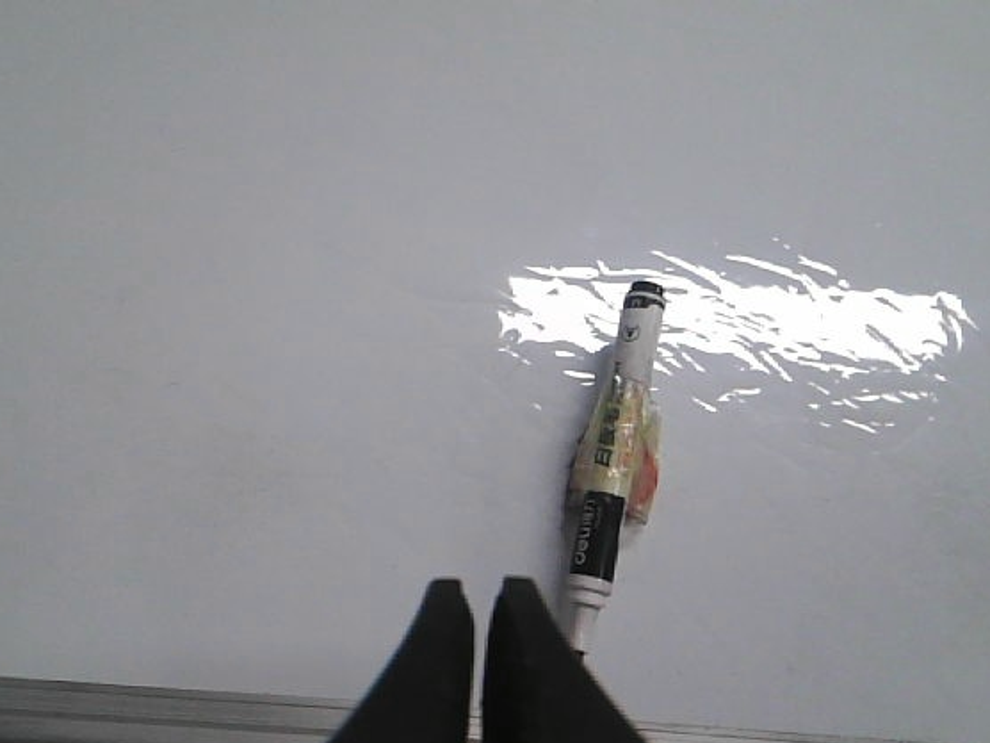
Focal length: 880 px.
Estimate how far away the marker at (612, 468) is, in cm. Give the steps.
True size ≈ 3.2 cm
Endpoints: (572, 461), (660, 478)
Apparent size = √((660 - 572)² + (478 - 461)²) = 90 px
Depth = focal length · true size / apparent size = 880 · 3.2 / 90 = 31.3 cm
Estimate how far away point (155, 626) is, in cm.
28.4
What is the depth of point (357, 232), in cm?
34.9
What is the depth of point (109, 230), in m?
0.336
